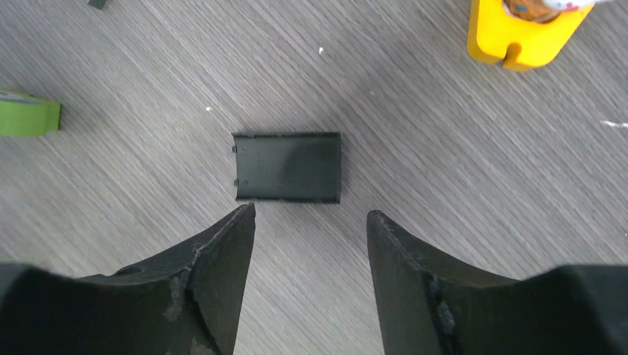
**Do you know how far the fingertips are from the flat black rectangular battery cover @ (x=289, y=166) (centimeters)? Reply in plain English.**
The fingertips are 4.0 cm from the flat black rectangular battery cover @ (x=289, y=166).

